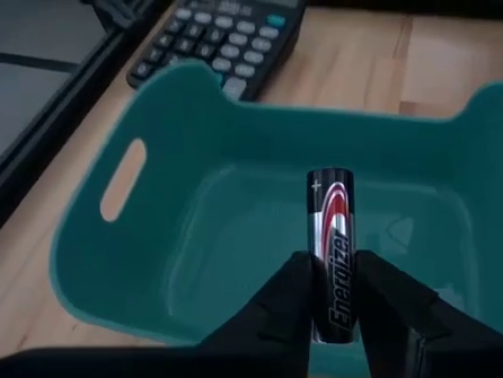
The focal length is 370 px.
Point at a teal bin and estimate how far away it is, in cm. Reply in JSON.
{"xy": [156, 282], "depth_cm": 20.9}
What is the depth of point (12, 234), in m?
0.24
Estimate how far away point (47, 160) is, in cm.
27.3
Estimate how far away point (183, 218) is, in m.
0.23
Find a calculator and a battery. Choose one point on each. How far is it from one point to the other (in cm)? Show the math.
Calculator: pixel (214, 42), depth: about 30.0 cm
Battery: pixel (331, 243), depth: about 9.8 cm
Gap across the image: about 16.3 cm
Depth gap = 30.0 - 9.8 = 20.2 cm
Total distance = sqrt(gap across the image^2 + depth gap^2) = sqrt(16.3^2 + 20.2^2) = 26.0 cm
